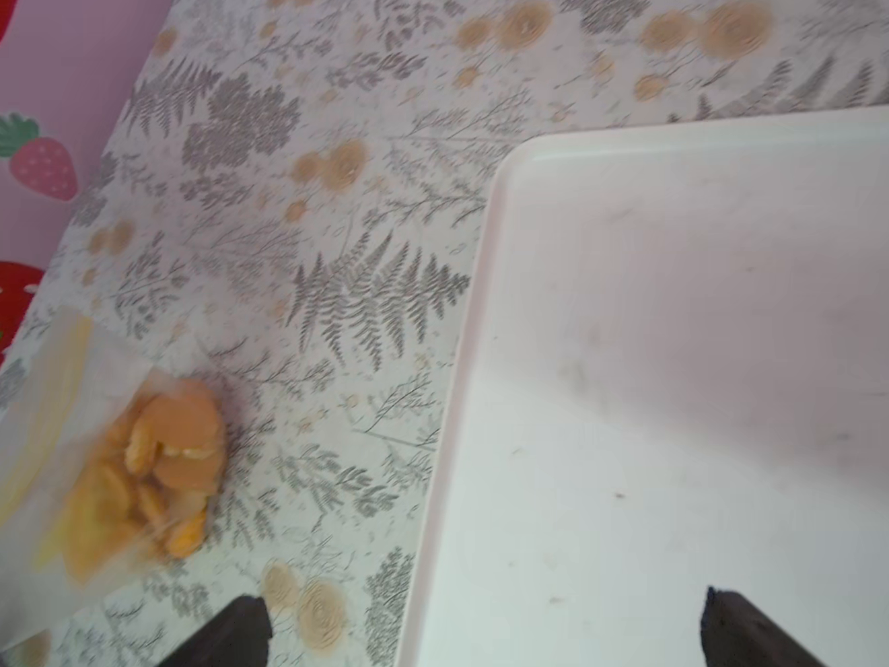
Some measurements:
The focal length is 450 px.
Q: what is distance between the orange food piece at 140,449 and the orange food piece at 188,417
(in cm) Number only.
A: 3.3
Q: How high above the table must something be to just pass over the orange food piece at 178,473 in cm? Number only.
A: 4.5
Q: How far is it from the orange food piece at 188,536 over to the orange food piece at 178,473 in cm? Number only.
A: 4.7
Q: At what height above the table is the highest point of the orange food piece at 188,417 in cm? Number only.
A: 6.0
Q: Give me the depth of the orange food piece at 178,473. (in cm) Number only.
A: 31.0
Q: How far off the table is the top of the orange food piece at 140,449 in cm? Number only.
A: 6.3
